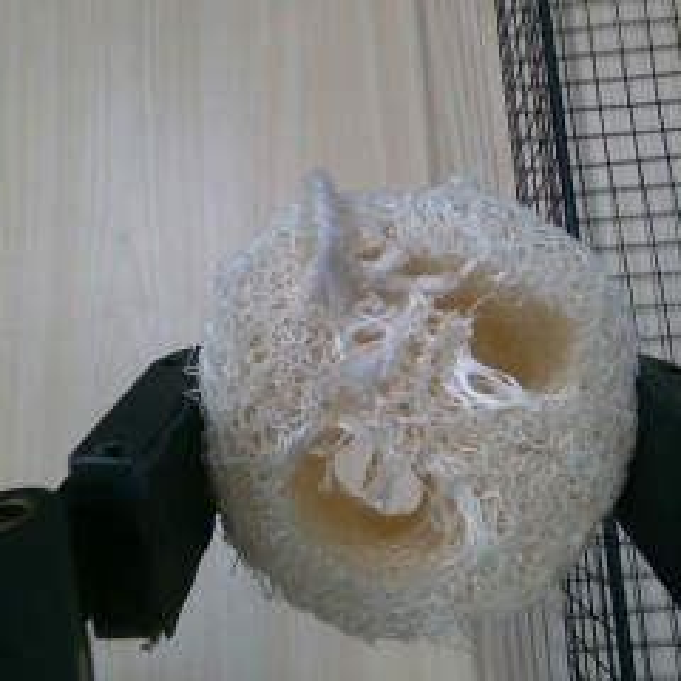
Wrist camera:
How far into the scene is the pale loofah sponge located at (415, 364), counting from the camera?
7.7 cm
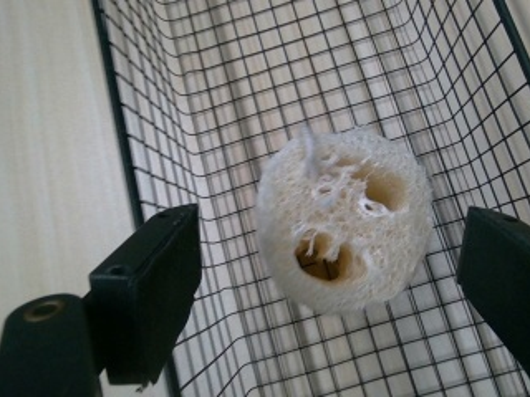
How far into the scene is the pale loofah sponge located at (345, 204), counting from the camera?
11.8 cm
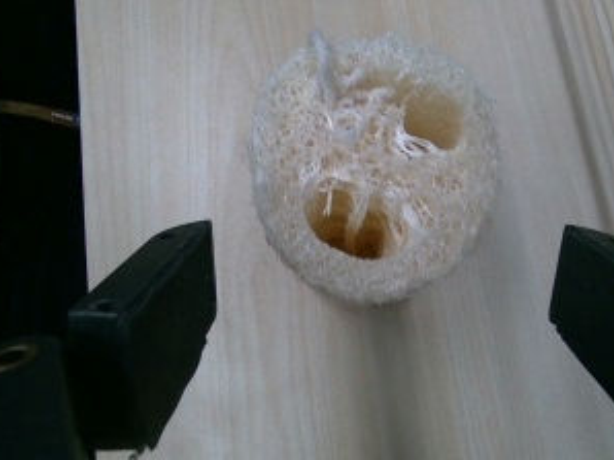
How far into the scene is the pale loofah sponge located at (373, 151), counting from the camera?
10.2 cm
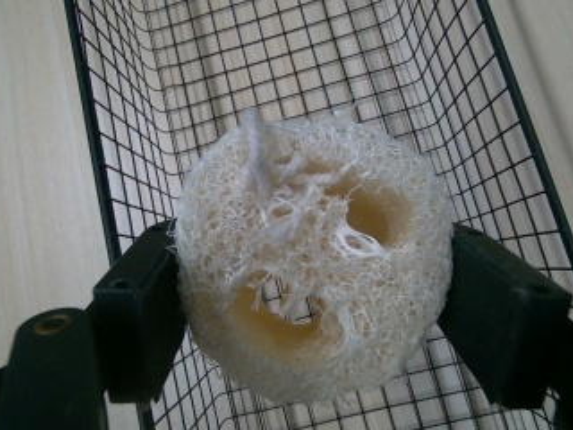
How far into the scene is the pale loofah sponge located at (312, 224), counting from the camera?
7.7 cm
